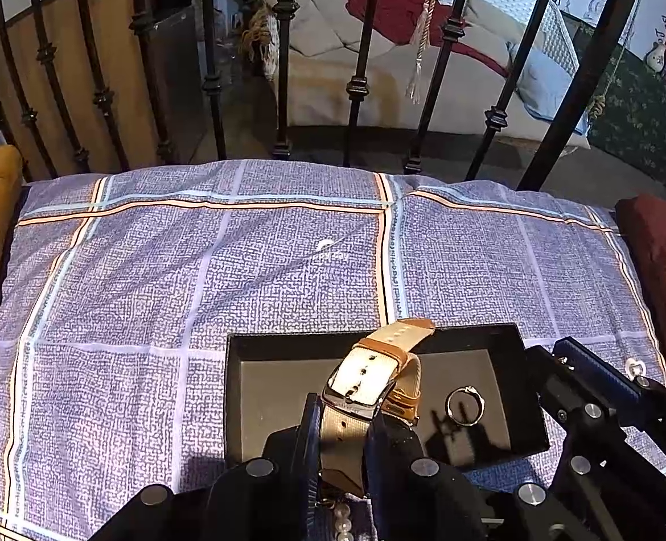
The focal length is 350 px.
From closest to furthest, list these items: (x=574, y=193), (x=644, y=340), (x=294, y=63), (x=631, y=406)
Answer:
(x=631, y=406), (x=644, y=340), (x=294, y=63), (x=574, y=193)

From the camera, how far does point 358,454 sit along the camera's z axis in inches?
3.90

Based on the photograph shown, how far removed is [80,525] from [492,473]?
293mm

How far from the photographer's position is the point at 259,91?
4.790 ft

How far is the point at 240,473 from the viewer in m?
0.07

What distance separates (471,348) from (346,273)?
116 mm

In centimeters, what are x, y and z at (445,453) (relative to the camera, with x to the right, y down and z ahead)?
(7.8, 12.4, 20.6)

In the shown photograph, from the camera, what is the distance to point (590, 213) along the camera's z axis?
38.2cm

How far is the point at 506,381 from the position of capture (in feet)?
0.75

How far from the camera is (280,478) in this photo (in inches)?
2.77

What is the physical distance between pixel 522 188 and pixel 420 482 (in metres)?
0.67

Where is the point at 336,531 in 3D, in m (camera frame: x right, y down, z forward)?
(0.001, 0.159, 0.170)

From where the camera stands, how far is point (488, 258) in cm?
31.1

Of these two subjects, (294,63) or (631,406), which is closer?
(631,406)

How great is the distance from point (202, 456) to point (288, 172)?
290mm

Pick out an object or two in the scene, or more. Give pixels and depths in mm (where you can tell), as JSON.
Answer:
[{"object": "blue checked bedspread", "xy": [144, 297], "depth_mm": 250}, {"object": "wristwatch", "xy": [373, 378], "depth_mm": 103}, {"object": "black tray", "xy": [254, 383], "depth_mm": 225}, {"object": "silver ring", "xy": [465, 407]}]

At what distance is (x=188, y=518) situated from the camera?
0.06m

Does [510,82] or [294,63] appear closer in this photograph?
[510,82]
